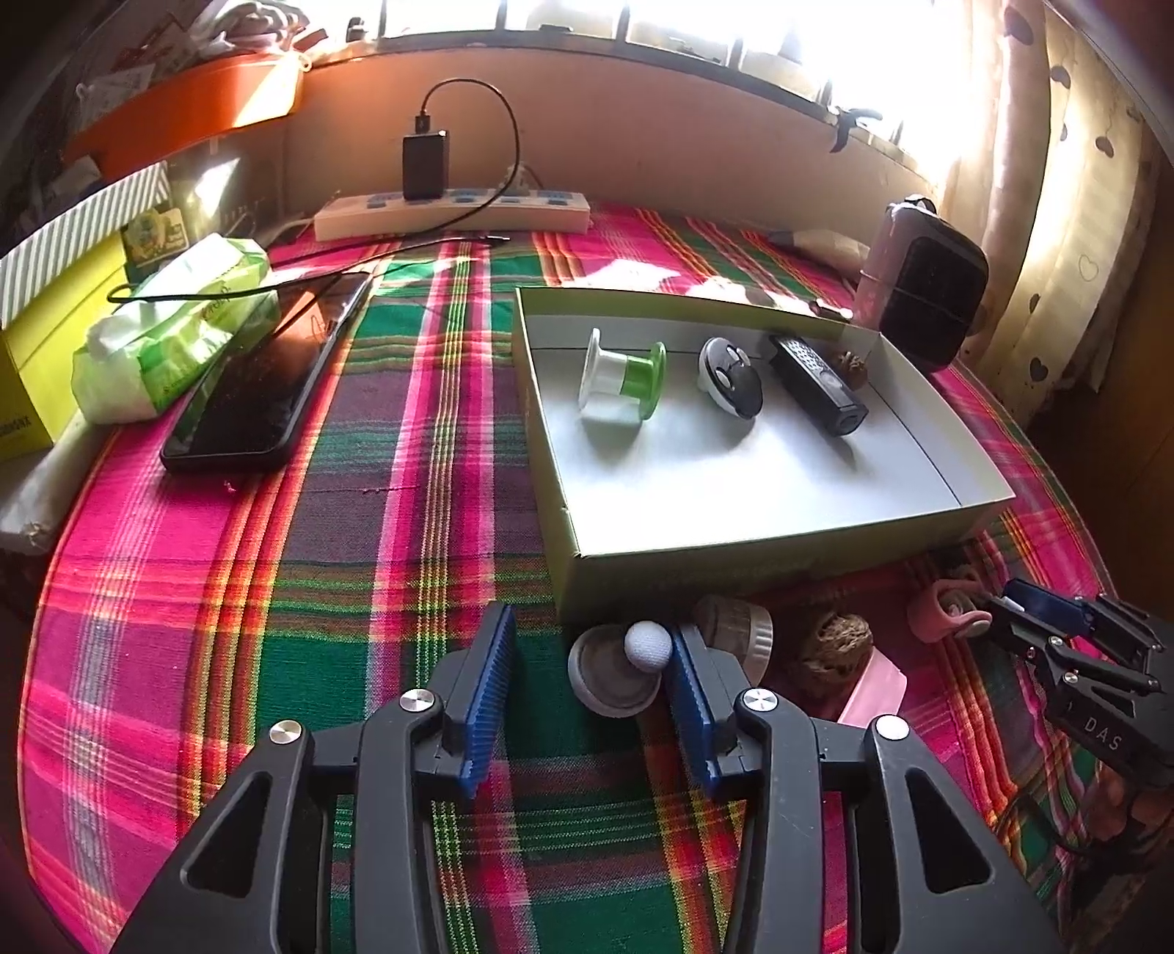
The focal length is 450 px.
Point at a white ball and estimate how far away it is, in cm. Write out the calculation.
Location: (646, 641)
Edges: (623, 643), (672, 649)
Size in the image = sqrt((672 - 623)**2 + (649 - 643)**2) = 49 px
True size ~ 1.2 cm
Depth = focal length * true size / size in the image = 450 * 1.2 / 49 = 11.0 cm
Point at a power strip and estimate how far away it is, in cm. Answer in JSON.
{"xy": [544, 210], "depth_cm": 33.6}
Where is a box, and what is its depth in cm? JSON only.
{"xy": [690, 501], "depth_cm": 16.8}
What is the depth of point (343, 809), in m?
0.09
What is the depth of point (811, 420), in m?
0.22
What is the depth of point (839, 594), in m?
0.15
